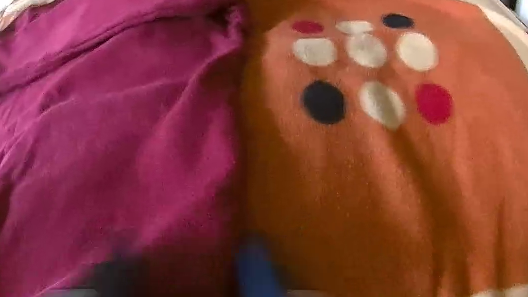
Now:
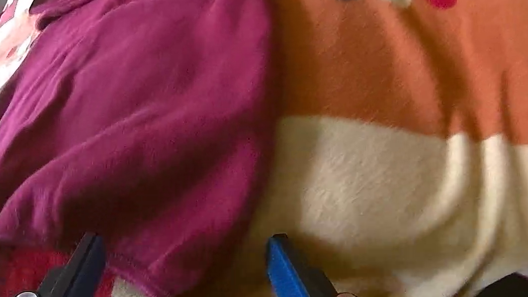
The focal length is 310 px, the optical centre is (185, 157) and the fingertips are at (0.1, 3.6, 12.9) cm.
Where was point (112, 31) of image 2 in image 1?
[51, 138]
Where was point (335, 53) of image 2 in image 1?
[314, 209]
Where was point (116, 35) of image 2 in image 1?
[55, 145]
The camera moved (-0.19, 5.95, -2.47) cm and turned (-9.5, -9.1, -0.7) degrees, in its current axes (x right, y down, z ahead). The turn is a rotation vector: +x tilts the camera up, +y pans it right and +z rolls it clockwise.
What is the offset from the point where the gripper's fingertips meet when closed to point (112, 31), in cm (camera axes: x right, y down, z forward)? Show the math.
In image 1: (51, 138)
Lens distortion: too large to triangulate
Estimated depth ≈ 25.4 cm
Right of the camera ≈ -6.4 cm
Down from the camera ≈ -11.2 cm
From the fingertips = (right, down, depth) - fingertips = (-6.4, -11.2, 25.4) - (0.1, 3.6, 12.9) = (-6.5, -14.8, 12.5) cm
Between the fingers? no
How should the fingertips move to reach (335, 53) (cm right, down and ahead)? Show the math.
In image 1: (314, 209)
Lens distortion: too large to triangulate
Estimated depth ≈ 14.3 cm
Right of the camera ≈ 7.9 cm
Down from the camera ≈ -5.5 cm
From the fingertips = (right, down, depth) - fingertips = (7.9, -5.5, 14.3) - (0.1, 3.6, 12.9) = (7.8, -9.1, 1.4) cm
Between the fingers? no
